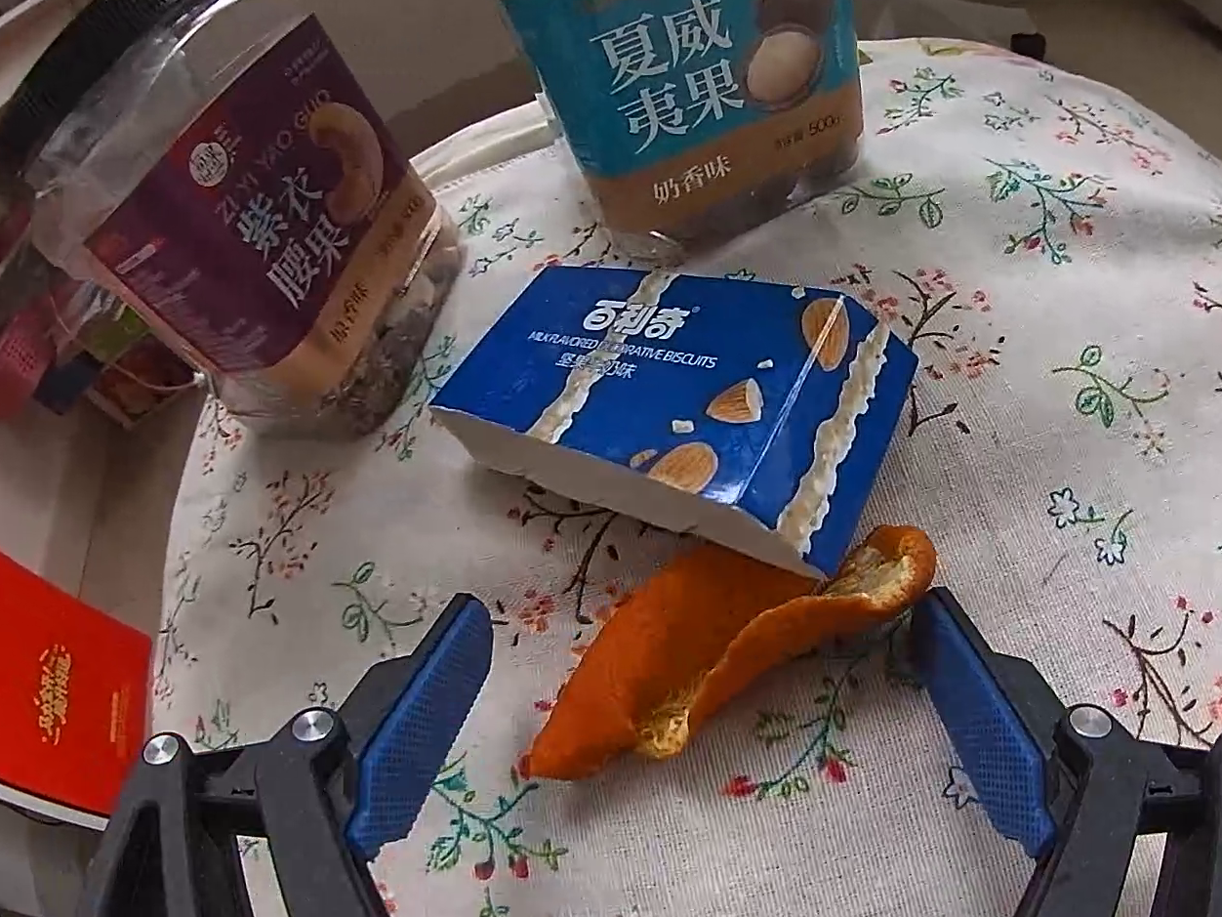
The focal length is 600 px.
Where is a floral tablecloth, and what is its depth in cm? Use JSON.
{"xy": [1154, 381], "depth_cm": 12.3}
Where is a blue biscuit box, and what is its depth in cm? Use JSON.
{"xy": [685, 400], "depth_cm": 11.5}
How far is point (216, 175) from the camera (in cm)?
10.2
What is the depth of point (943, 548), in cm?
11.9
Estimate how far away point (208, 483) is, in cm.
19.1
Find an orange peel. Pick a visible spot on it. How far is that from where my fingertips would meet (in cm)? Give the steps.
Where the fingertips would meet: at (700, 599), depth ≈ 13.1 cm
Orange peel: at (714, 656), depth ≈ 10.5 cm
Forward = object depth - fingertip depth = 10.5 - 13.1 = -2.6 cm
Right of the fingertips ≈ 0.3 cm
Down from the fingertips ≈ 0.4 cm
Distance = sqrt(forward^2 + right^2 + down^2) = sqrt((-2.6)^2 + 0.3^2 + 0.4^2) = 2.6 cm
